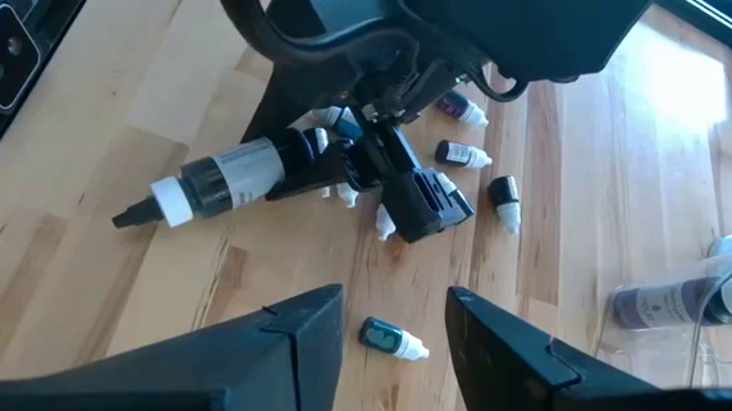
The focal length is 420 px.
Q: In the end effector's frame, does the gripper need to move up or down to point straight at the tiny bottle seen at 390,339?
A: Down.
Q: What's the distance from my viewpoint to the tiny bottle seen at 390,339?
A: Approx. 27.3 centimeters.
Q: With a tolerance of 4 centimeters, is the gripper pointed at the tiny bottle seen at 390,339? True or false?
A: False.
